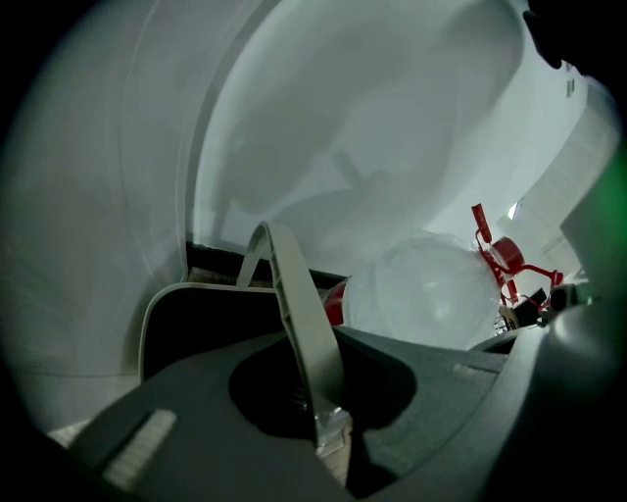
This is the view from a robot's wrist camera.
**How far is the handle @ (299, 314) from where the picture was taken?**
3.2 in

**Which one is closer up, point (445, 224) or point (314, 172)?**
point (314, 172)

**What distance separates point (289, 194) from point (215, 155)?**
5.2 in

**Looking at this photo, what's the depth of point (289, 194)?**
9.6 in

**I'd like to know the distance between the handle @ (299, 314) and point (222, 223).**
10.5 in

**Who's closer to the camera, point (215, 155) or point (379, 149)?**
point (215, 155)

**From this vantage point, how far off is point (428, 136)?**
7.0 in

